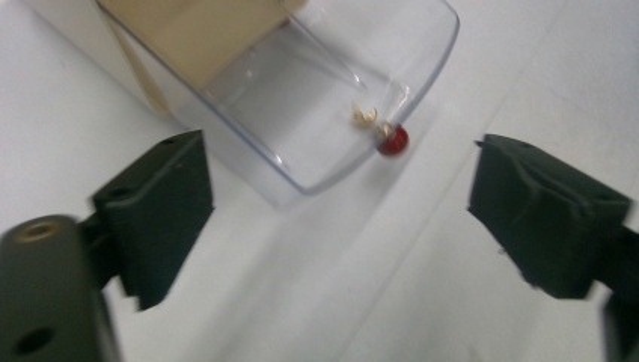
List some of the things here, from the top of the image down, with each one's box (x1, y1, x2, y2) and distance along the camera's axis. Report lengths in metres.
clear plastic container: [101, 0, 458, 199]; 0.203 m
brown cardboard piece: [98, 0, 304, 89]; 0.189 m
small gold object: [353, 104, 378, 127]; 0.200 m
red ball: [377, 125, 410, 157]; 0.162 m

